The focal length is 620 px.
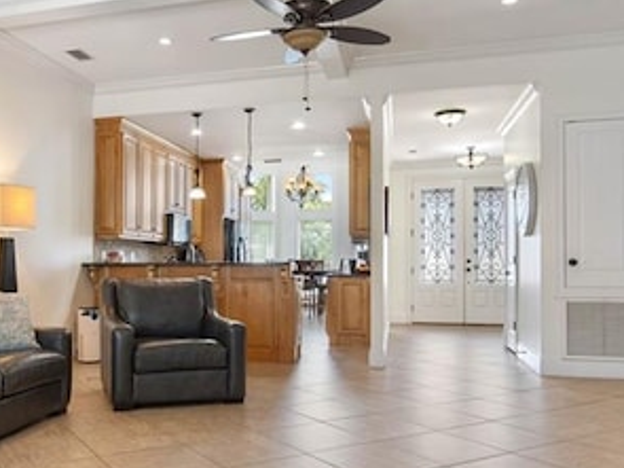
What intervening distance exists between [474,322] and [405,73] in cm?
594

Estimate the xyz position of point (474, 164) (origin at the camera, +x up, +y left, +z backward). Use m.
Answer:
(1.04, -2.39, -10.30)

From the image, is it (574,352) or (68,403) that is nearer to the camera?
(68,403)

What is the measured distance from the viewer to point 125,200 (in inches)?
275

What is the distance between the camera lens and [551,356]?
622 centimetres

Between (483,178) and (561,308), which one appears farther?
(483,178)

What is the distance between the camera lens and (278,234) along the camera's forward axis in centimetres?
1331

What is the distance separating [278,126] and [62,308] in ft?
12.4

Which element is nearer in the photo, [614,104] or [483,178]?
[614,104]

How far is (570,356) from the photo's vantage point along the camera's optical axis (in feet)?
20.3

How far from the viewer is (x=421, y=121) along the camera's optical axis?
8.51 meters

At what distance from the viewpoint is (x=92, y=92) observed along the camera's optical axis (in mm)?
6799

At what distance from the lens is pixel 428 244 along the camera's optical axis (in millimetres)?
11426

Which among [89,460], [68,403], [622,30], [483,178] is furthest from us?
[483,178]

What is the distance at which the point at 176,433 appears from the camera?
3.63 metres

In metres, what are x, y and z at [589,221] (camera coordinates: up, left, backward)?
(0.09, -2.41, -6.19)

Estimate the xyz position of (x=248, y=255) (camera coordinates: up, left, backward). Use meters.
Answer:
(-0.45, 1.38, -12.94)

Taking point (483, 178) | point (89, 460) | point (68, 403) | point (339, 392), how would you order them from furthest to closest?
point (483, 178) → point (339, 392) → point (68, 403) → point (89, 460)

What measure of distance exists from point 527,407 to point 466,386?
32.3 inches

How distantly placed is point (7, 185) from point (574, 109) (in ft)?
16.6

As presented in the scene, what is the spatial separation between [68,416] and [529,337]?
490 centimetres

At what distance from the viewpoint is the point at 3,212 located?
454 centimetres

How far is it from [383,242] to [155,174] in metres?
3.13
